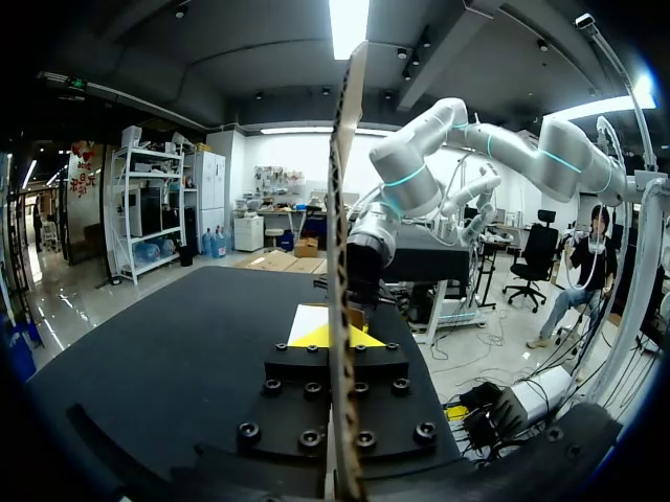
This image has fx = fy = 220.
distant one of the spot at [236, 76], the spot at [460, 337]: the spot at [236, 76]
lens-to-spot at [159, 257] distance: 2.5 metres
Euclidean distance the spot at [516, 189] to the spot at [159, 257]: 8.3 metres
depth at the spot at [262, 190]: 4.9 metres
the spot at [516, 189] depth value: 4.7 metres
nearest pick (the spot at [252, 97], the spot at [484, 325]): the spot at [484, 325]
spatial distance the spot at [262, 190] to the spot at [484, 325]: 4.9 metres
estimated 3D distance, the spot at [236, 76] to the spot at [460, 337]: 5.1 metres
